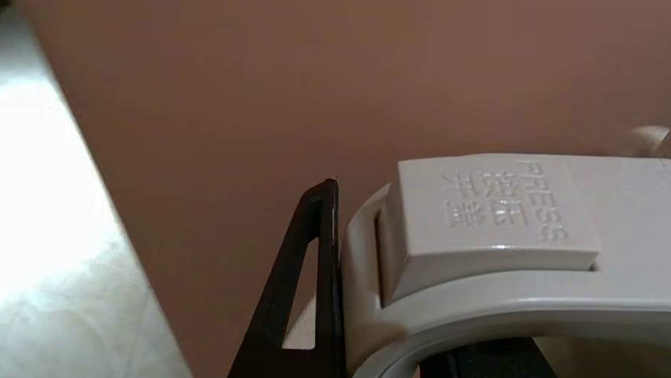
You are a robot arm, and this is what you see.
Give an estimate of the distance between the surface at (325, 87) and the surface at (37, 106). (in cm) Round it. about 169cm
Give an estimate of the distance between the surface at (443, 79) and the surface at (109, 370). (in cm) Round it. about 100cm
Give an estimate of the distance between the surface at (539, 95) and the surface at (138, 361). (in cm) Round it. about 101cm
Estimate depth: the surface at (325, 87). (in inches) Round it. about 17in
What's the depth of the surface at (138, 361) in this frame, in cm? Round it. about 108cm
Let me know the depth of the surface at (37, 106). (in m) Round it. about 1.74m
